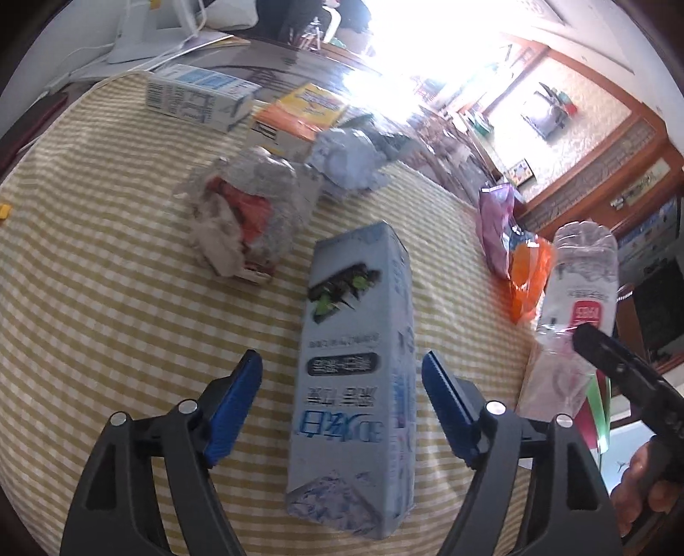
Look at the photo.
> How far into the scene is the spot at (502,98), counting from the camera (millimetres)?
2499
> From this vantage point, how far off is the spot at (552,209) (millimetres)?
1817
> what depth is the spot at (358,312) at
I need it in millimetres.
120
